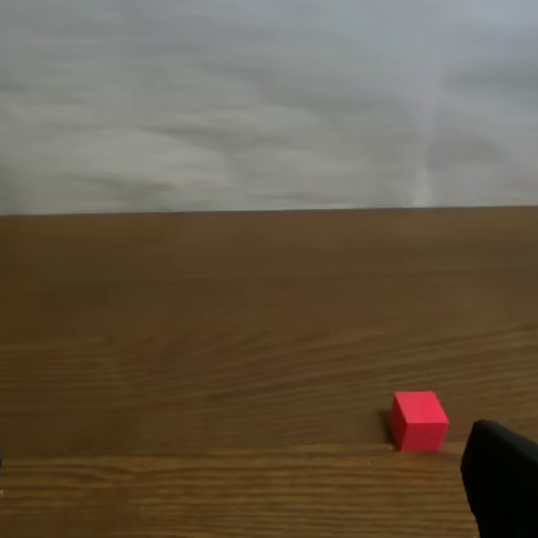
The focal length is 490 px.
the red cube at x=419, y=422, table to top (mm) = 27
